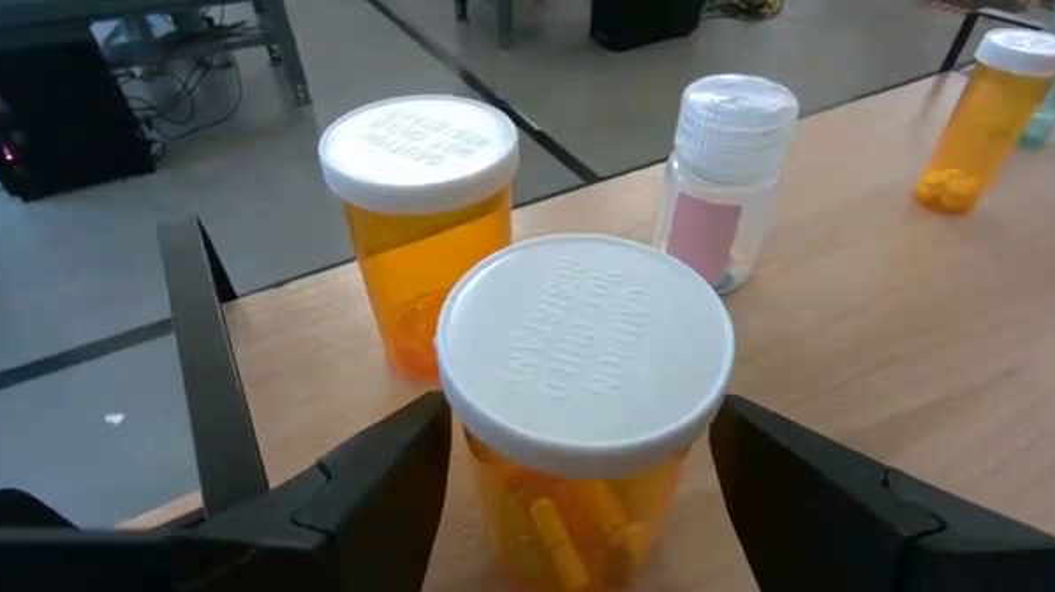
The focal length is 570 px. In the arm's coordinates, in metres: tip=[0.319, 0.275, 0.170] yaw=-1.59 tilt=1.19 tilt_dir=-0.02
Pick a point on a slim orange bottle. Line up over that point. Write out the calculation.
Slim orange bottle: at (981, 115)
Where the gripper would land: (584, 520)
Gap right in the image ≈ 0.148 m
Gap up in the image ≈ 0.131 m
Image right, in the arm's axes = (cos(yaw), sin(yaw)) = (cos(-1.59), sin(-1.59)) = (-0.019, -1.000)
Image up, in the arm's axes = (-sin(yaw), cos(yaw)) = (1.000, -0.019)
Move = gap right · image right + gap up · image up = 0.148 · (-0.019, -1.000) + 0.131 · (1.000, -0.019) = (0.128, -0.150) m
New position = tip + move = (0.319, 0.275) + (0.128, -0.150) = (0.447, 0.125) m
Distance to move = √(0.128² + (-0.150)²) = 0.197 m
Lined up to begin with (within 0.02 m)? 0.197 ≥ 0.02, so no
